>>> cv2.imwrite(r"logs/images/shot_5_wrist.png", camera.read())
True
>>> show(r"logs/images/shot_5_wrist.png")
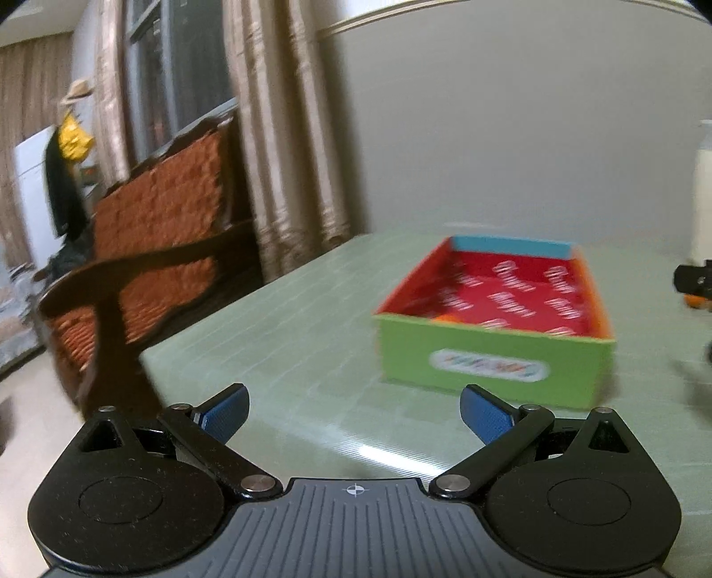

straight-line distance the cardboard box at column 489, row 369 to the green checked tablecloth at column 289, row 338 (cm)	21
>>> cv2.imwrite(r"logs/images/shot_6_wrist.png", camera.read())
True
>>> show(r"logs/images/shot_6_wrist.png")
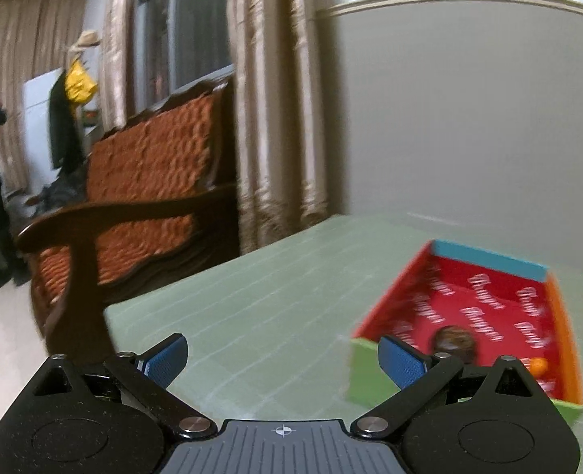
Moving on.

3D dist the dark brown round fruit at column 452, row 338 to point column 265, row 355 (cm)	16
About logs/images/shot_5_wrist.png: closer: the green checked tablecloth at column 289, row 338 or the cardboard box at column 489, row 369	cardboard box
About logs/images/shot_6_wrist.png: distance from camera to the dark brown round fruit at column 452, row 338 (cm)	22
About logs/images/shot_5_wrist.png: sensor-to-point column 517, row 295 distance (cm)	37
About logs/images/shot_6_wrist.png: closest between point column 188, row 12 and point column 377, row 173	point column 377, row 173
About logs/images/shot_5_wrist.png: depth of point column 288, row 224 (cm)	73
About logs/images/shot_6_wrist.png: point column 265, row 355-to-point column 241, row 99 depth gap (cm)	42
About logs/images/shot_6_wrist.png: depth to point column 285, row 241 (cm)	54
